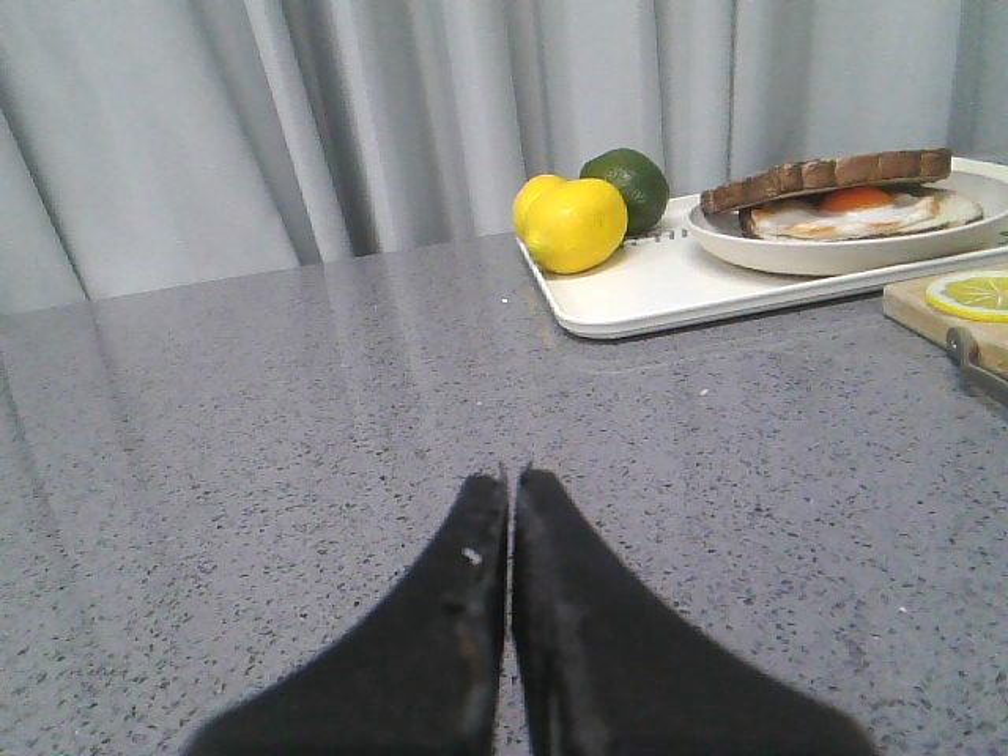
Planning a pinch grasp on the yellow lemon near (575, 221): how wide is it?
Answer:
7.7 cm
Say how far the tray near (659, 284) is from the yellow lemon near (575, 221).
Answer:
7.1 cm
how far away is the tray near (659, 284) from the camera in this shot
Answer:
50.4 cm
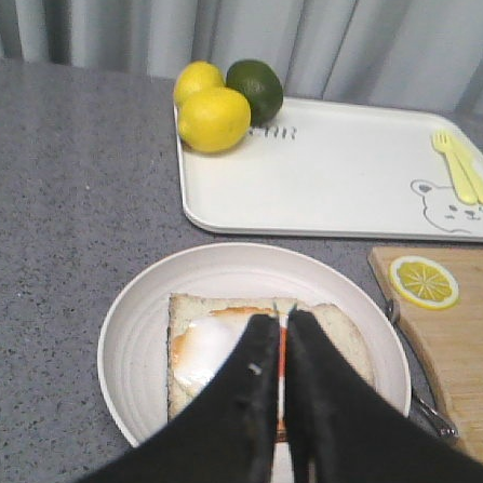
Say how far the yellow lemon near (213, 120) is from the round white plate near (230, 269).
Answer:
17.8 cm
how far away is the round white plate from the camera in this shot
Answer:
41.4 cm
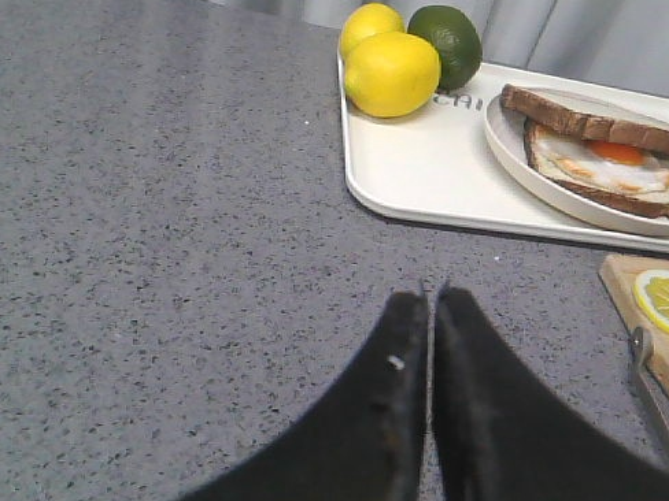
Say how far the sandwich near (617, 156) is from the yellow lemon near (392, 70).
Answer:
18.1 cm
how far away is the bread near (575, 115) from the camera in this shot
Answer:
46.7 cm
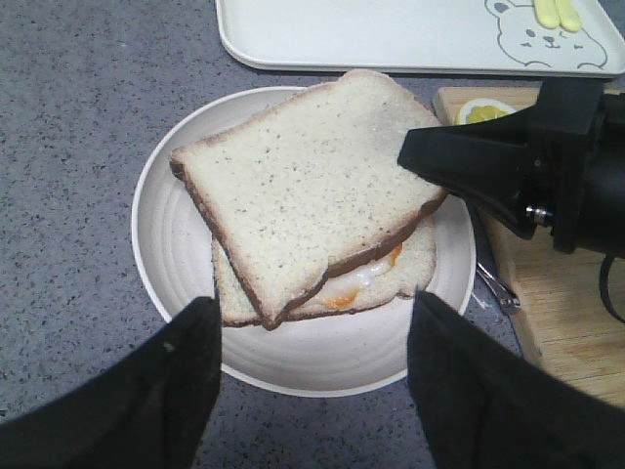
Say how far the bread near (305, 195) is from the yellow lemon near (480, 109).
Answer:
18.0 cm
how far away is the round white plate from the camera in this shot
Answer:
26.2 cm
